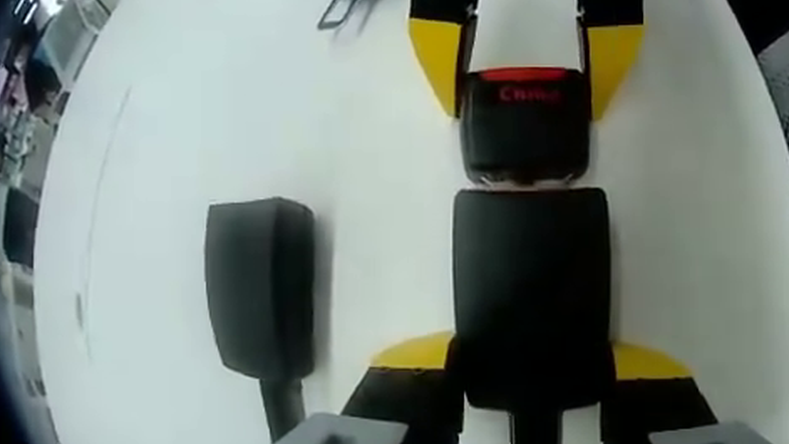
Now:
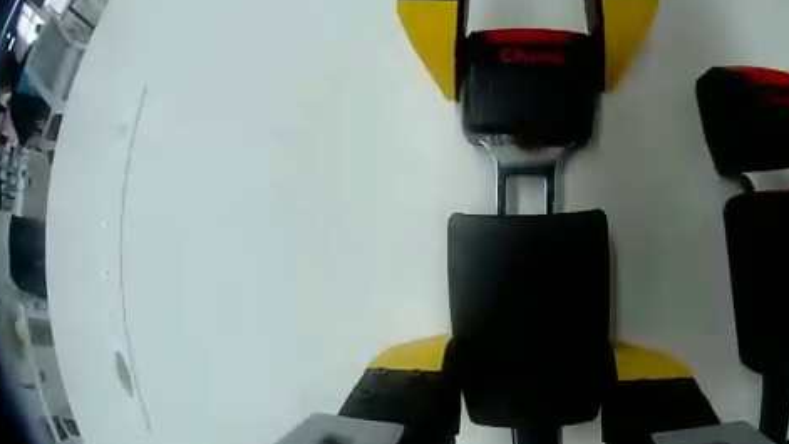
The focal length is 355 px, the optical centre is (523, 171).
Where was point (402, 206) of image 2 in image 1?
[238, 174]
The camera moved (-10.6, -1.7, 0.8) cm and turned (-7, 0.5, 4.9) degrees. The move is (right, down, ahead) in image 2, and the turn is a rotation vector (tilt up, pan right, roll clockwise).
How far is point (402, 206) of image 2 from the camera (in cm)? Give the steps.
Same point in image 1: (238, 174)
Lens distortion: too large to triangulate
Depth by eye ~ 13.6 cm
